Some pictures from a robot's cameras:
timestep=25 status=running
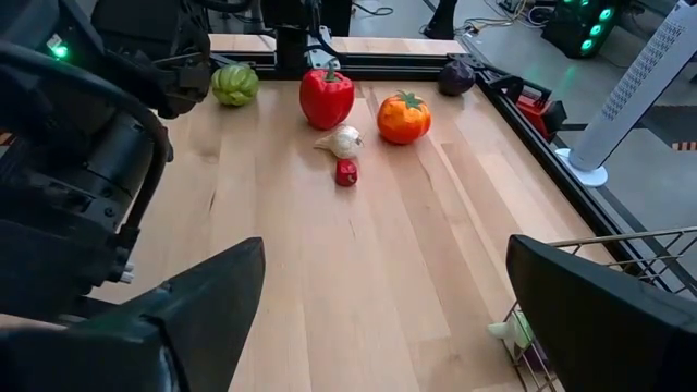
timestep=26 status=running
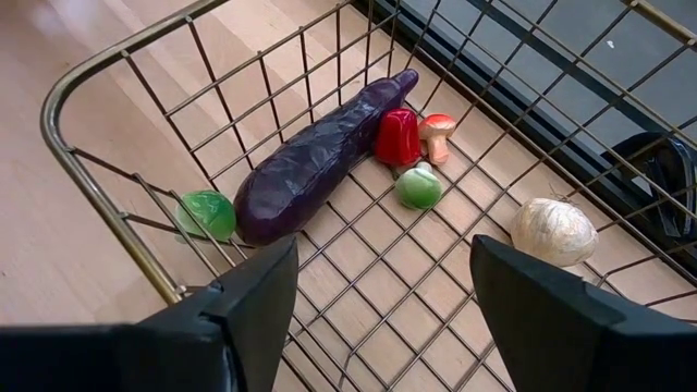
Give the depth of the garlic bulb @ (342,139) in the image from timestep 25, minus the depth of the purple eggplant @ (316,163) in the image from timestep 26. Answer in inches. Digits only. 10.9
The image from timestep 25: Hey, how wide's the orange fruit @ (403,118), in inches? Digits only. 3.1
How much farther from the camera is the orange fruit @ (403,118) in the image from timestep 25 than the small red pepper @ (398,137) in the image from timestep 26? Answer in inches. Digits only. 10.8
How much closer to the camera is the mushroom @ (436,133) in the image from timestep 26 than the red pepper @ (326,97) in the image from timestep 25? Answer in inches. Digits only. 9.8
